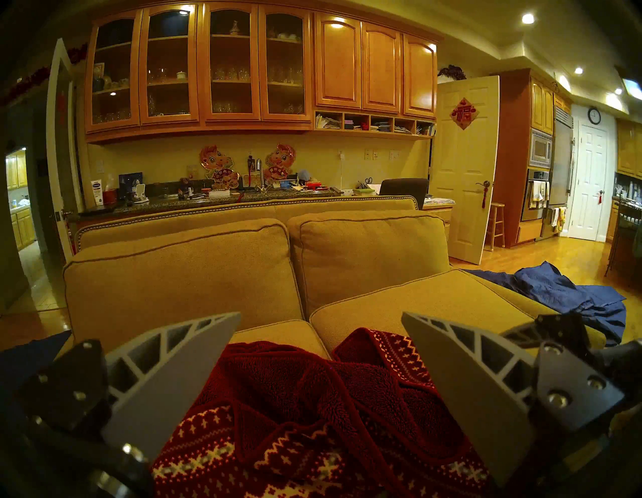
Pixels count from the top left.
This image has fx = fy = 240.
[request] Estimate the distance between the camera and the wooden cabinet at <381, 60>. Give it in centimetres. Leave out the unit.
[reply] 194.4
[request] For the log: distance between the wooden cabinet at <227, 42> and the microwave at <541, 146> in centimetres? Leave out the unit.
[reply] 382.3
